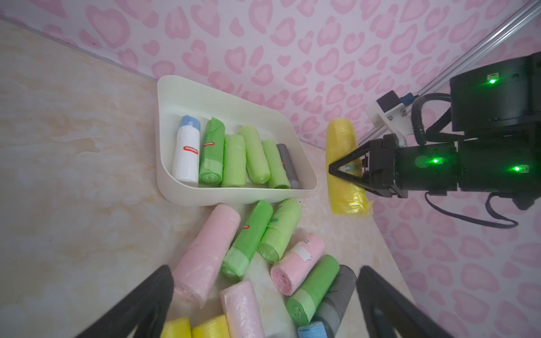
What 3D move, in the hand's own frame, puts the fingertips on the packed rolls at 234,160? Left 6.3 cm; down 7.8 cm; forward 29.7 cm.
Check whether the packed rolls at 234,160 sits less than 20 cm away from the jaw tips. No.
